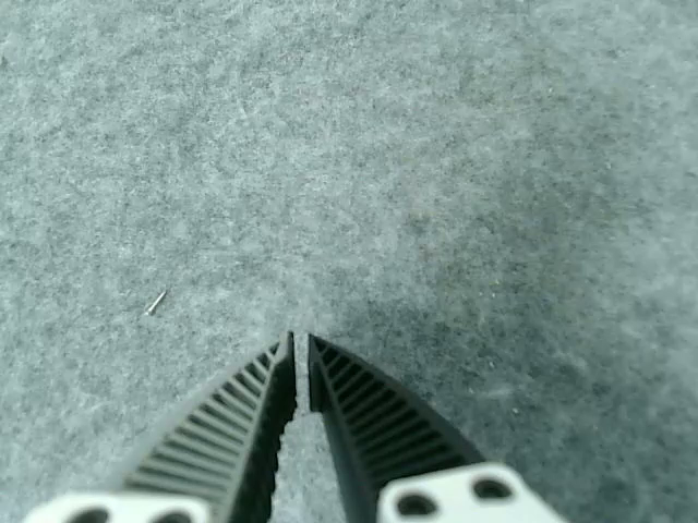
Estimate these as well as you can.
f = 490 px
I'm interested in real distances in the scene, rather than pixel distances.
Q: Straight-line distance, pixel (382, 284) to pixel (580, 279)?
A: Approximately 5.9 centimetres.
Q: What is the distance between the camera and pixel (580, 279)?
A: Pixel (580, 279) sits about 14.7 centimetres away.
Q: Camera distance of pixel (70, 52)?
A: Its depth is about 20.2 centimetres.
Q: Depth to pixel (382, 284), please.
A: Its depth is about 15.6 centimetres.
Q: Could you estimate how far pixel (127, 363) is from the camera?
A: 16.2 centimetres.
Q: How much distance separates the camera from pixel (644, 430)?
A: Looks like 13.4 centimetres.
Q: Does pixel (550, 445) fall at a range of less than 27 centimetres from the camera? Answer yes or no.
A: yes
